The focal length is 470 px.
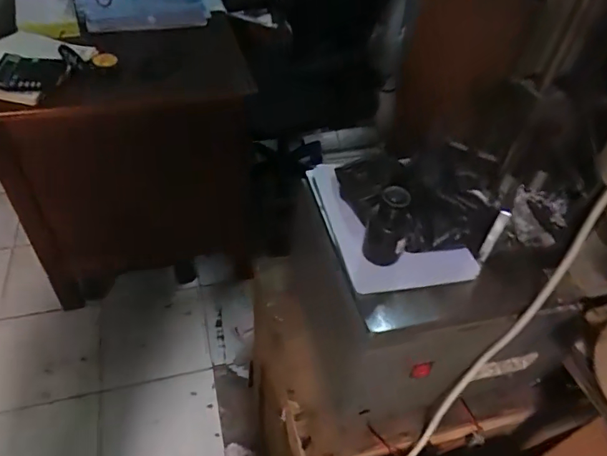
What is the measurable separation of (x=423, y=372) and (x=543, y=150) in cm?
28.8

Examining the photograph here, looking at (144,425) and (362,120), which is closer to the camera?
(144,425)

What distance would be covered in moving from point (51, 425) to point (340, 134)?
141.3 centimetres

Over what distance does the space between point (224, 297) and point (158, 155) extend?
478mm

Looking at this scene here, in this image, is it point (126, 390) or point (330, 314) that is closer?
point (330, 314)

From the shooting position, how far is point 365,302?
0.501m

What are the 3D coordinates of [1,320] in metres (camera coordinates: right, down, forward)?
(-0.893, 0.272, 1.394)

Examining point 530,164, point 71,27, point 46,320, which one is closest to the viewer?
point 530,164

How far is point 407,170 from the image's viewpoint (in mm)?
571

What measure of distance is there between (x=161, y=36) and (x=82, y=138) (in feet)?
1.150

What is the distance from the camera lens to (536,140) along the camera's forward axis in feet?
1.680

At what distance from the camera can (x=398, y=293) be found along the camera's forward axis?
1.637 ft

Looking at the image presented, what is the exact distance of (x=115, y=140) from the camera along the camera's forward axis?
1198mm

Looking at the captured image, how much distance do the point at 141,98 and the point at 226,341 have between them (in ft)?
2.354

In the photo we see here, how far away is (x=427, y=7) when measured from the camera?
4.642ft

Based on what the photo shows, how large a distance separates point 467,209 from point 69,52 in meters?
0.966

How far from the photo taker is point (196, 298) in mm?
1491

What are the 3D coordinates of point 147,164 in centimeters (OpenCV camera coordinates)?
(-46.1, -18.7, 138.7)

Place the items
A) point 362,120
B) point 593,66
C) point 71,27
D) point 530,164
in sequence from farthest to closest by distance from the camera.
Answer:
point 362,120, point 71,27, point 530,164, point 593,66

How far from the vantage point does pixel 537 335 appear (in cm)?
56.2

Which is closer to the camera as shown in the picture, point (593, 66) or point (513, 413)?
point (593, 66)

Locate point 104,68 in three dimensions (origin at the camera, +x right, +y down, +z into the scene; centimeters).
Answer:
(-46.0, -36.9, 108.3)

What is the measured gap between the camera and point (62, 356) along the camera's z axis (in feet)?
4.344
